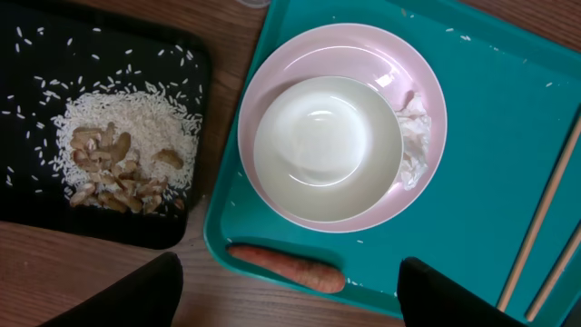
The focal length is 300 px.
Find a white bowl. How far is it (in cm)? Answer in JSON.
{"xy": [328, 149], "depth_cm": 28.0}
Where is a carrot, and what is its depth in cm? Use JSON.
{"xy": [286, 266], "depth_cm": 29.5}
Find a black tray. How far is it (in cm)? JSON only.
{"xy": [37, 218], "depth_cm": 27.8}
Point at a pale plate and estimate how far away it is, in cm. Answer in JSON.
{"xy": [271, 74], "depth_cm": 25.2}
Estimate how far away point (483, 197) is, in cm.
30.4
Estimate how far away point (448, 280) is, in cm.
7.5
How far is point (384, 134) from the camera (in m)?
0.254
